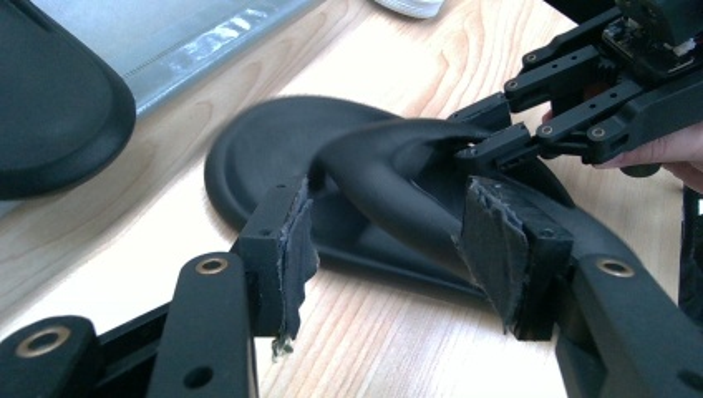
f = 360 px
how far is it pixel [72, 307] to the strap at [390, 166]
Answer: ~156 mm
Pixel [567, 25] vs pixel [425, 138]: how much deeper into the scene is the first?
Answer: ~225 mm
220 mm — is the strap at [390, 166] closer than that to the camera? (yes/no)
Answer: yes
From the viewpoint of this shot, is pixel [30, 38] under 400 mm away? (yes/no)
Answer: yes
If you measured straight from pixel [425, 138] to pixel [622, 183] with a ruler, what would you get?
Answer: ~236 mm
